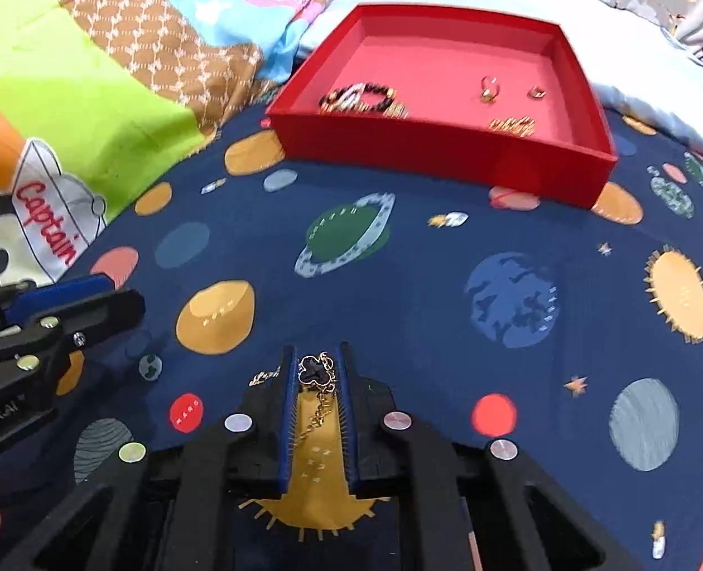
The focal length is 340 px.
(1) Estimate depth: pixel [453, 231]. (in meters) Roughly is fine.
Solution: Roughly 0.19 meters.
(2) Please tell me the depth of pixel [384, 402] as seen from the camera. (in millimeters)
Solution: Roughly 83 millimeters.
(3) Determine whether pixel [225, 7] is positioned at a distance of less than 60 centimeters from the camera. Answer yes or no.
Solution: Yes.
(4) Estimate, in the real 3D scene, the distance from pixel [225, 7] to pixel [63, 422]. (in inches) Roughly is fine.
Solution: Roughly 21 inches.
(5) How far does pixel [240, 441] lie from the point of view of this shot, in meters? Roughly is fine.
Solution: Roughly 0.06 meters.
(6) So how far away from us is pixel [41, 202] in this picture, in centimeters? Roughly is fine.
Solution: Roughly 19 centimeters.
